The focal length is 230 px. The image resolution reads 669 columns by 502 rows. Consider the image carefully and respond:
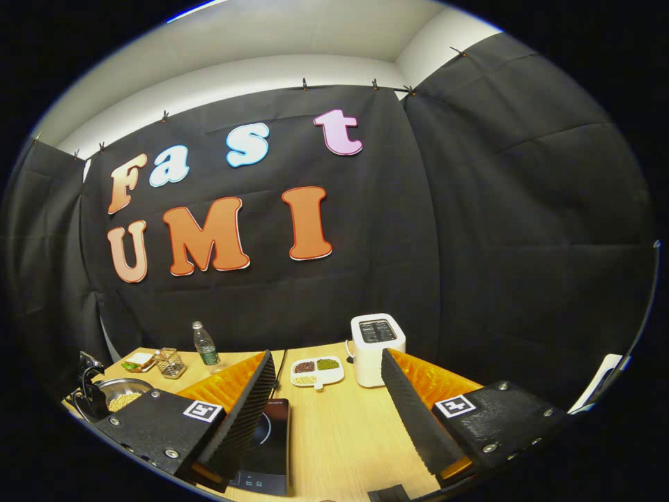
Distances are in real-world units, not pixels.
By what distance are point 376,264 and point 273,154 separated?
2.161 feet

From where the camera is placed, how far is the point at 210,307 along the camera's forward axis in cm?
76.5

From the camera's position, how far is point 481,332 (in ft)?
2.257

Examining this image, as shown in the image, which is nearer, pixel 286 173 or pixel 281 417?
pixel 281 417

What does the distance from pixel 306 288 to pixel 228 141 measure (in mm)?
794

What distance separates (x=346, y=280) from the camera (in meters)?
0.832

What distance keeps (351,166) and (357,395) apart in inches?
35.30

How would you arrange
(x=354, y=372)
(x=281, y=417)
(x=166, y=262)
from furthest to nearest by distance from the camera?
(x=166, y=262) → (x=354, y=372) → (x=281, y=417)

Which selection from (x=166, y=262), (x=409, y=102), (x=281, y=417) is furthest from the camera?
(x=409, y=102)

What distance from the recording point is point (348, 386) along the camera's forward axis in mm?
473

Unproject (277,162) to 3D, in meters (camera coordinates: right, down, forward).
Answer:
(-0.229, -0.412, 0.820)

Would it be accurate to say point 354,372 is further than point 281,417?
Yes

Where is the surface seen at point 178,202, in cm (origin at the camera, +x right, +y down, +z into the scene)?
(-65.0, -23.8, 75.0)

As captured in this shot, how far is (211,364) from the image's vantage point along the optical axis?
536 millimetres

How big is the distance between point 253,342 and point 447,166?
1.172m

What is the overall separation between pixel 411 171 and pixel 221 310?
40.57 inches

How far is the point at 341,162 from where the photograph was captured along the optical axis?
2.796 feet

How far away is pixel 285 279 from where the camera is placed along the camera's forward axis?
0.806 metres

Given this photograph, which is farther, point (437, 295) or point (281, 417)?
point (437, 295)

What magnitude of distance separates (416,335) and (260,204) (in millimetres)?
891

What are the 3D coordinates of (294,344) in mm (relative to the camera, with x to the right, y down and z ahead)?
(-155, 420, 800)

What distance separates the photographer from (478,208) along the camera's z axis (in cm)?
72.6

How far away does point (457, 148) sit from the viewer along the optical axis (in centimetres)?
76.4
